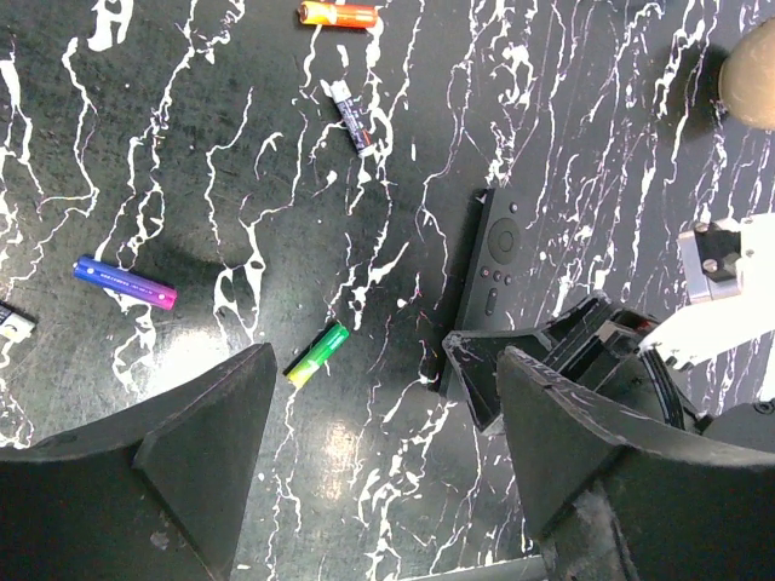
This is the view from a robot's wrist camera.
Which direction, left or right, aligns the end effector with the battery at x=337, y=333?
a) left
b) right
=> a
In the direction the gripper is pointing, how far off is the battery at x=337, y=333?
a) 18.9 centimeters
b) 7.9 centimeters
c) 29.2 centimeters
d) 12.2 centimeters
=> b
